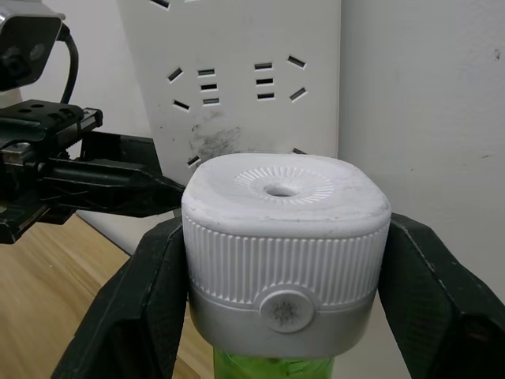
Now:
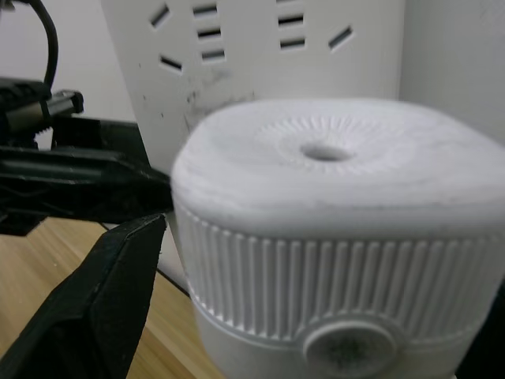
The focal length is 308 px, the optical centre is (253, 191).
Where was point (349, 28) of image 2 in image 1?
[303, 88]
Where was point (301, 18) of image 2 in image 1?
[271, 80]
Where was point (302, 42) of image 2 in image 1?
[272, 95]
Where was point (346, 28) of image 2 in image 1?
[302, 88]
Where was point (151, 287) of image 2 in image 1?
on the gripper
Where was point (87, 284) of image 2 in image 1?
on the gripper
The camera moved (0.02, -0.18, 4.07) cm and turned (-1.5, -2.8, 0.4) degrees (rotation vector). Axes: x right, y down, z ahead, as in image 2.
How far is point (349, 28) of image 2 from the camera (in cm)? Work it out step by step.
Match in image 1: (303, 88)
Lens distortion: small
Corrected for the turn = (303, 88) rotated by (1.5, 2.8, -0.4) degrees = (318, 78)
Parallax in y = 78 - 28 = 50 px
Pixels from centre = 78 - 191 = -113 px
Depth = (focal length × move down - pixels from centre × move ahead) / parallax = (308 × (-0.18) - (-113) × 4.07) / 50 = (-55.44 - (-459.91)) / 50 = 404.47 / 50 = 8.1 cm
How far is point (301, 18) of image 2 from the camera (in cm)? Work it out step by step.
Match in image 1: (271, 80)
Lens distortion: small
Corrected for the turn = (271, 80) rotated by (1.5, 2.8, -0.4) degrees = (286, 70)
Parallax in y = 70 - 18 = 52 px
Pixels from centre = 70 - 191 = -121 px
Depth = (focal length × move down - pixels from centre × move ahead) / parallax = (308 × (-0.18) - (-121) × 4.07) / 52 = (-55.44 - (-492.47)) / 52 = 437.03 / 52 = 8.4 cm
